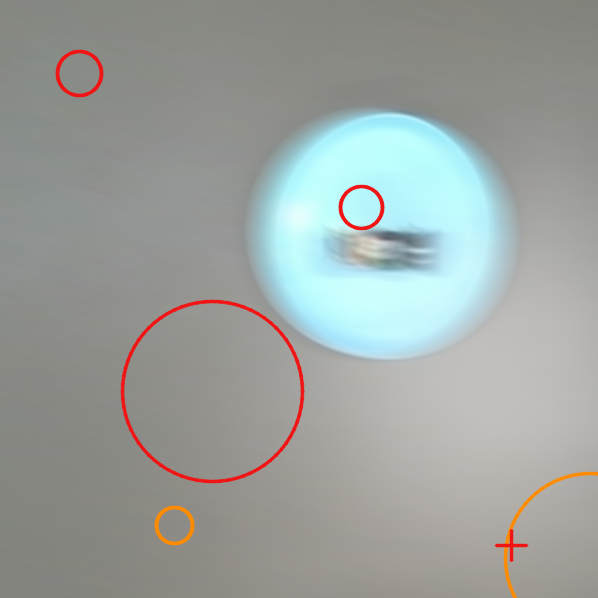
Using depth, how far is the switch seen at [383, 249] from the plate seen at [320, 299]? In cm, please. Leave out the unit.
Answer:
7.0
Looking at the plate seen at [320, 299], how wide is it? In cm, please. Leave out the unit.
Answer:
18.7
